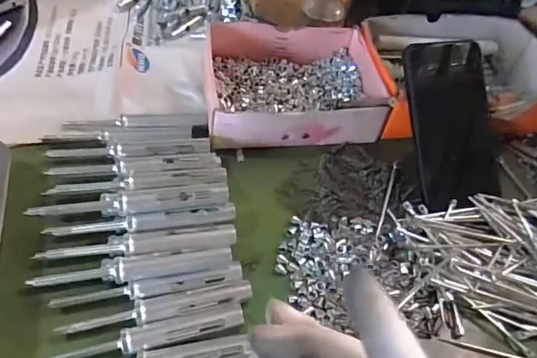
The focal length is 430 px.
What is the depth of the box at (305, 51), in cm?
45.9
